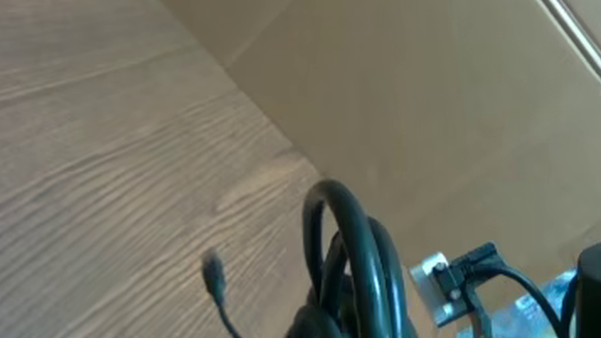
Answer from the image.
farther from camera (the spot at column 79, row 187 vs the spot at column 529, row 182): The spot at column 529, row 182.
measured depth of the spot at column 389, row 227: 0.91 metres.
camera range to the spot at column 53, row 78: 0.66 metres.
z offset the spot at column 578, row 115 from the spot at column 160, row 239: 0.12 metres.
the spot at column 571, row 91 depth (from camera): 0.72 metres.
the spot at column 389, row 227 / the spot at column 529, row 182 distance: 0.24 metres.
